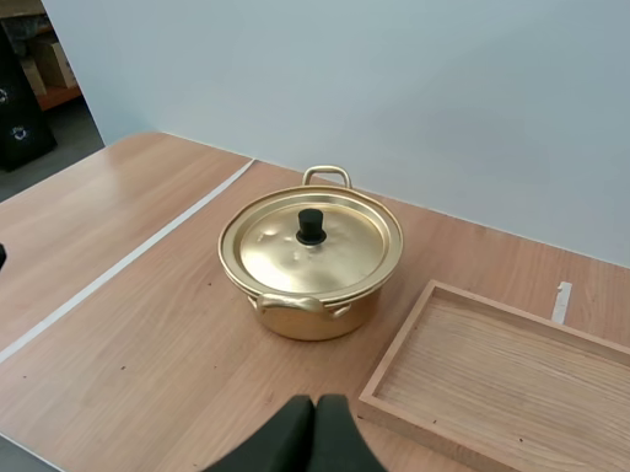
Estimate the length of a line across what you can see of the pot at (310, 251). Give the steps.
Actual span ~ 16.4 cm
Edge pixels: (273, 193), (365, 323)
Span in the image = sqrt((365 - 273)**2 + (323 - 193)**2) = 159 px
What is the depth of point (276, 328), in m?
0.44
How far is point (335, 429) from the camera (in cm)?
9.9
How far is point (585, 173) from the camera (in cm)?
49.7
